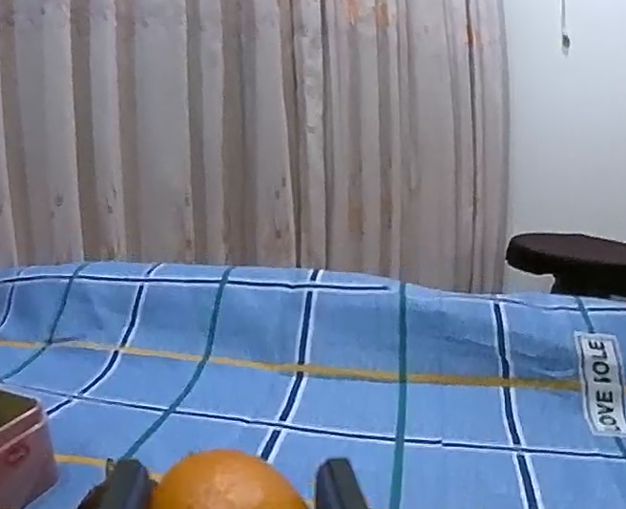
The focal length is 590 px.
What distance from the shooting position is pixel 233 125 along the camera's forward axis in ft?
4.97

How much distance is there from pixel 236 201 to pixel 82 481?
4.281ft

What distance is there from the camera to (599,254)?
6.576 feet

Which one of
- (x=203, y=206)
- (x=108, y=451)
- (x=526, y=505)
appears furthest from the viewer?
(x=203, y=206)

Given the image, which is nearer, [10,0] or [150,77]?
[10,0]

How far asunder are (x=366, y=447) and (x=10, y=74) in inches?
43.12

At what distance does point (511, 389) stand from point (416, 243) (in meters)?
1.84

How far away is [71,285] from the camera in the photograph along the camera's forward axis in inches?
20.82

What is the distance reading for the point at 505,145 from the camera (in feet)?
8.31

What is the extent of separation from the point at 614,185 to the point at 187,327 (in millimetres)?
2383

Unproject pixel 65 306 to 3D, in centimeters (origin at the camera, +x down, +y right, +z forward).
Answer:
(4.6, -23.2, 51.5)

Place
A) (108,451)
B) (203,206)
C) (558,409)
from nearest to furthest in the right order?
(108,451), (558,409), (203,206)

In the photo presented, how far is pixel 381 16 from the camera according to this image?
187.6 cm

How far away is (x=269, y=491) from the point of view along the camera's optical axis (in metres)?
0.10

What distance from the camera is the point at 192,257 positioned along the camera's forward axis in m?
1.45

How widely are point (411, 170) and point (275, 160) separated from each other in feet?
2.50

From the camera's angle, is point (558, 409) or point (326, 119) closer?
point (558, 409)

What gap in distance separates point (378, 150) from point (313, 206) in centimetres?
39.7

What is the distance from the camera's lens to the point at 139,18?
1.29 meters

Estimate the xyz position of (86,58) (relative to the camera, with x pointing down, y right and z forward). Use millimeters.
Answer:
(-453, -490, 1194)

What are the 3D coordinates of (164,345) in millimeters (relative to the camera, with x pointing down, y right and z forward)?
(75, -123, 472)

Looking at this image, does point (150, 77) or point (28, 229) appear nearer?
point (28, 229)

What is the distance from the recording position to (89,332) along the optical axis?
491mm
